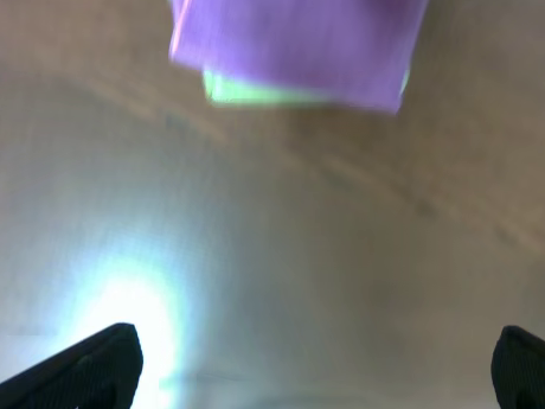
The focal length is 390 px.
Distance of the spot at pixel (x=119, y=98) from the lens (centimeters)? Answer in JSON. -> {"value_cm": 30.2}
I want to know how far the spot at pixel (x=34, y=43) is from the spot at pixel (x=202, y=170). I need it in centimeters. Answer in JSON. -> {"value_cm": 14.6}
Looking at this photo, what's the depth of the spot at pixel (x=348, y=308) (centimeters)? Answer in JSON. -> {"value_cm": 33.2}
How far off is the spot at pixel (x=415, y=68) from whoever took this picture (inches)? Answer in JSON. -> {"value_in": 12.6}
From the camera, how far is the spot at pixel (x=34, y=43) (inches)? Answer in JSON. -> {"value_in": 11.6}
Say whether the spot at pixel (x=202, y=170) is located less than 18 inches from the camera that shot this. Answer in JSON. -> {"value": true}
